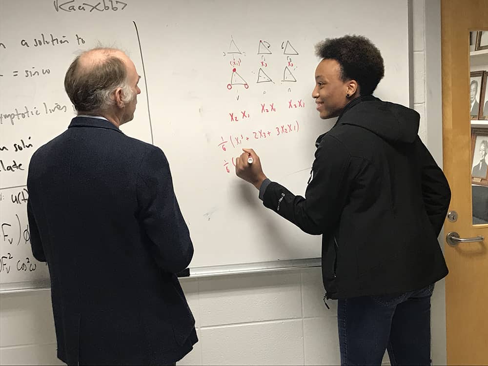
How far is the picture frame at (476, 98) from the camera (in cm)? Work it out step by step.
Endpoints: (477, 70), (477, 119)
Actual size ≈ 19.7 cm
Size in pixels = 119 - 70 = 49 px
Focal length ≈ 510 px
Distance = focal length × actual size / size in pixels = 510 × 19.7 / 49 = 205.0 cm
